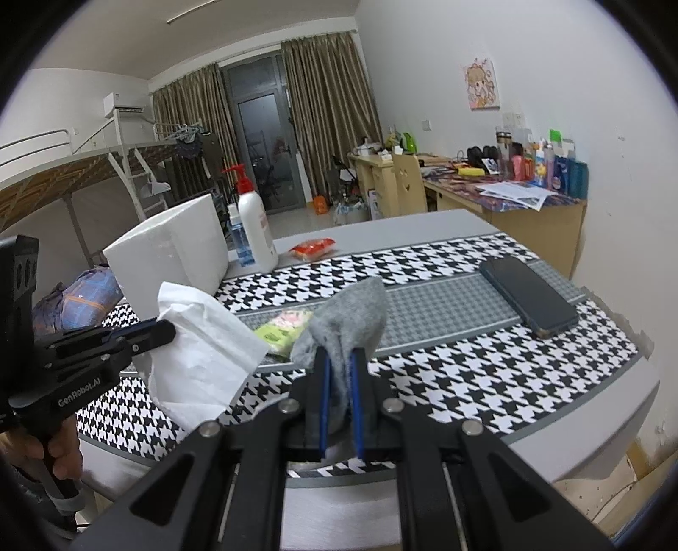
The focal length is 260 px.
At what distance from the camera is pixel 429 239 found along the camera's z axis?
46.6 centimetres

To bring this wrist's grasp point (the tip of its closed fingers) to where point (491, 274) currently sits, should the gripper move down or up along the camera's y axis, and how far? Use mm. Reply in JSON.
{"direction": "up", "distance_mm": 56}

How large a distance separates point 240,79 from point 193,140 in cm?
157.0

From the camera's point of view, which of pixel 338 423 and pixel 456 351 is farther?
pixel 456 351

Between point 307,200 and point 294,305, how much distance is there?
151.48 inches

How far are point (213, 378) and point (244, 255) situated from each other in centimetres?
37.2

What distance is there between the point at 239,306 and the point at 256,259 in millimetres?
101

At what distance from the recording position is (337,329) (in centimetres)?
12.1

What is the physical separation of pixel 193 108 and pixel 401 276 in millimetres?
4295

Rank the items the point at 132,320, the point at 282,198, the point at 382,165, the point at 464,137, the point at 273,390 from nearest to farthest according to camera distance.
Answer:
the point at 273,390 → the point at 132,320 → the point at 464,137 → the point at 382,165 → the point at 282,198

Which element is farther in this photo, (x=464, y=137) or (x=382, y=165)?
(x=382, y=165)

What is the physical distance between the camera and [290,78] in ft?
9.143

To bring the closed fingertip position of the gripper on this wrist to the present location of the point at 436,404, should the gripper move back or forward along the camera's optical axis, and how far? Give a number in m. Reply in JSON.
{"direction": "forward", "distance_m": 0.064}

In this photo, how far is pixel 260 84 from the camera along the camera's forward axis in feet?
9.583

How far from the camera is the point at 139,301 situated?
0.364 meters

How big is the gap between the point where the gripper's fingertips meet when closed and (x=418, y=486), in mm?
89

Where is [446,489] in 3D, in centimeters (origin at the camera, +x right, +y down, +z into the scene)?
(2.3, 4.3, 3.9)

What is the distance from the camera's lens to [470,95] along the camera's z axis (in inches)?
43.83

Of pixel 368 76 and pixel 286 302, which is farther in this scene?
pixel 368 76

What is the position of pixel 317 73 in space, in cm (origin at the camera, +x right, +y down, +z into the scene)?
(-31.9, -309.5, 278.1)

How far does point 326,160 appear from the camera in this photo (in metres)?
3.470

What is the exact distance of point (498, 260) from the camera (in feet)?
1.108

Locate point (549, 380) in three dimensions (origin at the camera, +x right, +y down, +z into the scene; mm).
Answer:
(199, 87, 174)

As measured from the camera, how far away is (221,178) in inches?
128.85

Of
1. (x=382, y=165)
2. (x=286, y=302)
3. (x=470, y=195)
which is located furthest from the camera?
(x=382, y=165)

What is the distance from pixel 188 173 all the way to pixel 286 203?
1.711 meters

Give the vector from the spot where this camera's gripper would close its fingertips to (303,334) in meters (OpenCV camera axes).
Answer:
(-0.022, -0.010, 0.021)
